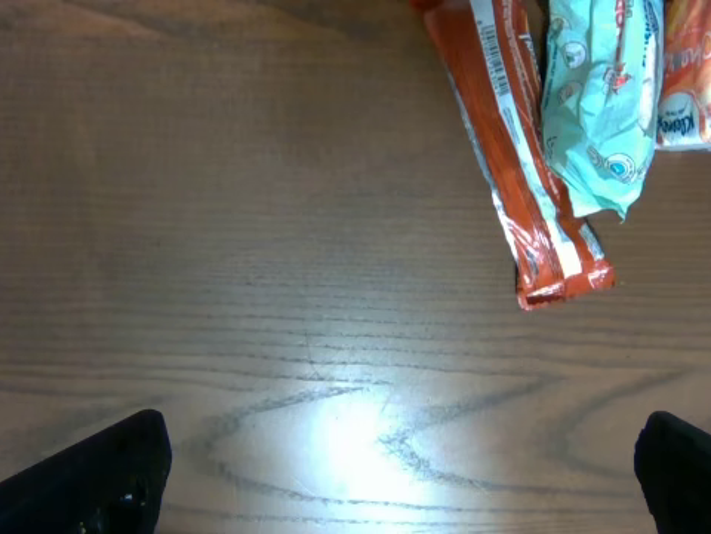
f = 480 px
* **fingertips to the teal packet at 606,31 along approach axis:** 0.159 m
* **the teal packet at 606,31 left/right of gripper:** Right
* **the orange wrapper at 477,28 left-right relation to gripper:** Right
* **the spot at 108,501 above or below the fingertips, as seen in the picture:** Below
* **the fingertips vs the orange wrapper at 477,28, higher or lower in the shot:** Lower
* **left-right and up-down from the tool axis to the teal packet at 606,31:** 0.089 m to the right; 0.073 m up
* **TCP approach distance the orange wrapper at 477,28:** 0.168 m
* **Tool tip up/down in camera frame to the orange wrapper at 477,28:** Up
